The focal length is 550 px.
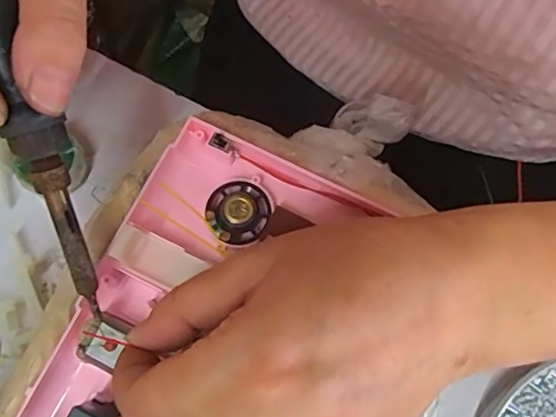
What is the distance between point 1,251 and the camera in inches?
10.49

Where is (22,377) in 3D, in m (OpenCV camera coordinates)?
(-0.101, 0.067, 0.212)

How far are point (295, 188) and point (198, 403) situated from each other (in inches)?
4.69

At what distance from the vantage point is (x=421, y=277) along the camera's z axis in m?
0.170

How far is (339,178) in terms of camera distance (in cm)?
24.4

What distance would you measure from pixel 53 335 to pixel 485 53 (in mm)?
211

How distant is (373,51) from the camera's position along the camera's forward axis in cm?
31.5

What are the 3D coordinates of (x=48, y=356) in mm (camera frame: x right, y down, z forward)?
(-90, 58, 213)

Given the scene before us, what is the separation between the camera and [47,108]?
0.560ft

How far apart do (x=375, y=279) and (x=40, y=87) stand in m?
0.118

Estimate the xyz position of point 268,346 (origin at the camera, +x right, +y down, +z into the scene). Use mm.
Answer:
(-3, 37, 146)

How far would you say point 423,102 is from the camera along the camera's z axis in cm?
30.8

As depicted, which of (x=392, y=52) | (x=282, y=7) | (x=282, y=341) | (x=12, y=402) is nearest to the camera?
(x=282, y=341)

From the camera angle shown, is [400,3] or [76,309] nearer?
[76,309]

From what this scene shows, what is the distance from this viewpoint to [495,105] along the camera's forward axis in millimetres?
274

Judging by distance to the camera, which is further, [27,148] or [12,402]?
[12,402]

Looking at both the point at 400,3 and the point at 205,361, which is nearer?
the point at 205,361

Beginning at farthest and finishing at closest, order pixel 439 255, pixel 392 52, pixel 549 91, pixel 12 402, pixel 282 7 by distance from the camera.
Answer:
1. pixel 282 7
2. pixel 392 52
3. pixel 549 91
4. pixel 12 402
5. pixel 439 255

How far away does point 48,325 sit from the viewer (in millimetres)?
218

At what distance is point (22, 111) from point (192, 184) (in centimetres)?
8.6

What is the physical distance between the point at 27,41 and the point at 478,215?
0.155 m

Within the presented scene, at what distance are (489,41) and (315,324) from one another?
0.145 m

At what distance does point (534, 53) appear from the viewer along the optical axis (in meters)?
0.220
